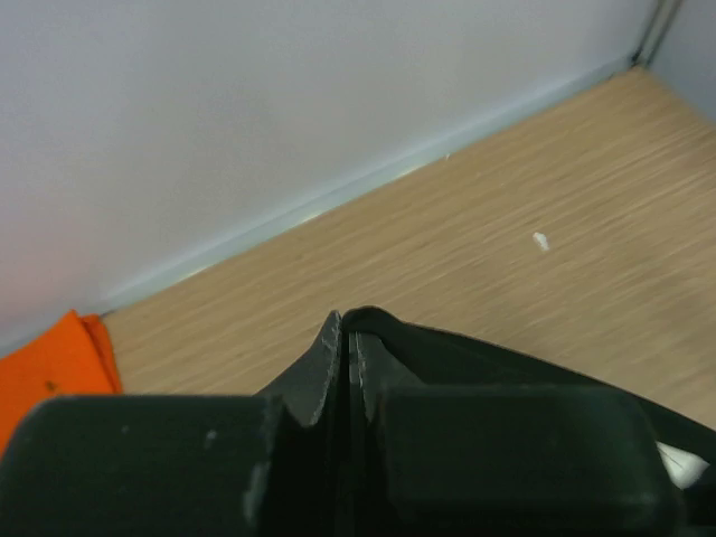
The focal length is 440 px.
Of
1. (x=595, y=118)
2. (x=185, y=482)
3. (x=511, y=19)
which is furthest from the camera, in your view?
(x=595, y=118)

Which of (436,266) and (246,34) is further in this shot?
(436,266)

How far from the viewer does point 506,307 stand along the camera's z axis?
1.685 ft

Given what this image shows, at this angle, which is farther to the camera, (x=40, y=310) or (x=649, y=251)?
(x=40, y=310)

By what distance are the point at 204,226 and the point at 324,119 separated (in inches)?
8.95

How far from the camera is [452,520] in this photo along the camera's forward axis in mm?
29

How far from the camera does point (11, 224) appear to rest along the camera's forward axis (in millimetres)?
493

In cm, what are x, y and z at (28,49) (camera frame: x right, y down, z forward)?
(-27.8, -18.6, 36.6)

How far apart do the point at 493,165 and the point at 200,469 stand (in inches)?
24.53

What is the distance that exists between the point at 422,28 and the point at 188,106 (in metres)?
0.279

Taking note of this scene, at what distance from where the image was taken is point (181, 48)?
0.414 meters

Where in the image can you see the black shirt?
(481, 364)

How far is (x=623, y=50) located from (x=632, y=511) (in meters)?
0.826

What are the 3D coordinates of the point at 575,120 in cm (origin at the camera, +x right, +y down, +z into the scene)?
(30.3, -21.1, 60.9)

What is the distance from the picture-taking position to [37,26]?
0.356m

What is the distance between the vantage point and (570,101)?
0.625 meters

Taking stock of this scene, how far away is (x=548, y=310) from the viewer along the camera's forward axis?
0.503m

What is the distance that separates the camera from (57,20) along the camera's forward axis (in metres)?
0.357
